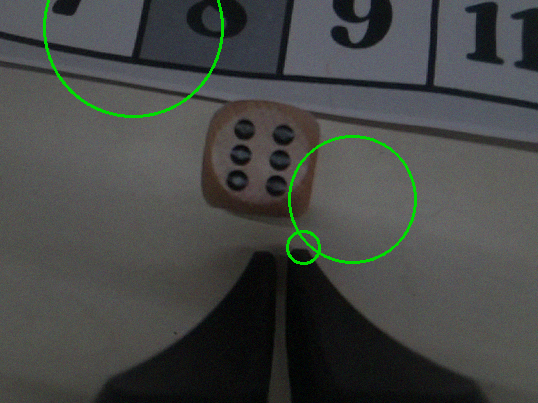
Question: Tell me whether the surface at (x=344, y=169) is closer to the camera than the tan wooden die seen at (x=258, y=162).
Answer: no

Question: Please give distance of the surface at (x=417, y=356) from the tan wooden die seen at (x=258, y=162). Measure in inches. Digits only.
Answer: 2.3

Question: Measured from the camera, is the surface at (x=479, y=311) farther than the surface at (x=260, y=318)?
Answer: yes

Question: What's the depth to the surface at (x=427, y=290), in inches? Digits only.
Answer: 5.1

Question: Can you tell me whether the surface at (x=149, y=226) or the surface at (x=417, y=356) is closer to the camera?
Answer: surface at (x=417, y=356)

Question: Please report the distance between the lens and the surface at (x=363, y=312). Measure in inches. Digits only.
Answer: 5.0

